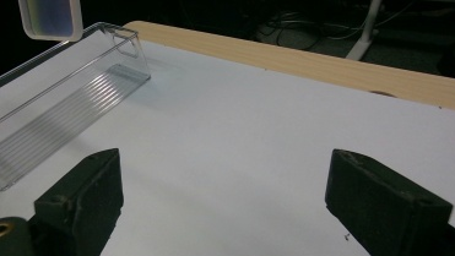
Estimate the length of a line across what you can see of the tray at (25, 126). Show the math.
Actual size: about 12.0 cm
Edge pixels: (23, 64), (66, 141)
Apparent size = sqrt((66 - 23)^2 + (141 - 64)^2) = 88 px
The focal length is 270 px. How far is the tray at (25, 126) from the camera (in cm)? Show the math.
Depth = focal length * actual size / apparent size = 270 * 12.0 / 88 = 36.8 cm
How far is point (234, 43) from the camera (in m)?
0.479
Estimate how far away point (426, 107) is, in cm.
28.0
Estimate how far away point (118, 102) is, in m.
0.380
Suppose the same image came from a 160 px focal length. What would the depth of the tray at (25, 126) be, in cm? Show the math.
Depth = focal length * actual size / apparent size = 160 * 12.0 / 88 = 21.8 cm
